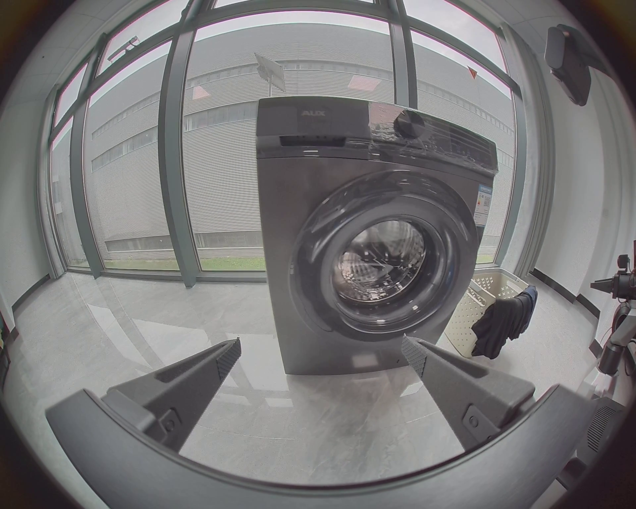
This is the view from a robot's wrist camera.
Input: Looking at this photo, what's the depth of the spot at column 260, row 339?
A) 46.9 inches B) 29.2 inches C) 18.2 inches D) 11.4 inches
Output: B
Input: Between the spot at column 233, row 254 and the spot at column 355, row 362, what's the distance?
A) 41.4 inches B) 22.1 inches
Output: A
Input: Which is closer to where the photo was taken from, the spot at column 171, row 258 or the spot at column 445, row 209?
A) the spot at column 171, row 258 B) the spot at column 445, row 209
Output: B
